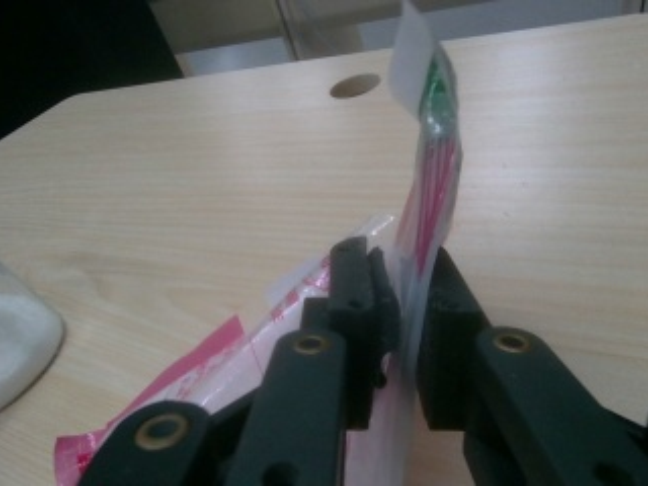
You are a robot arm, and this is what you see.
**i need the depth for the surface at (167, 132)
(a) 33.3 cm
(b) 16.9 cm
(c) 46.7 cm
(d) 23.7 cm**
c

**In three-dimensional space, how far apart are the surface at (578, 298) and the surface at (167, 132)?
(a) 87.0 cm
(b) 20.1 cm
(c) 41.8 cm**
c

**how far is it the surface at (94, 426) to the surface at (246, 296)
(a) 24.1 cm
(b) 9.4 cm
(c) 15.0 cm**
b

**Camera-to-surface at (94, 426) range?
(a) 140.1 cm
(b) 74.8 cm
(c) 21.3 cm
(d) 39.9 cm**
c

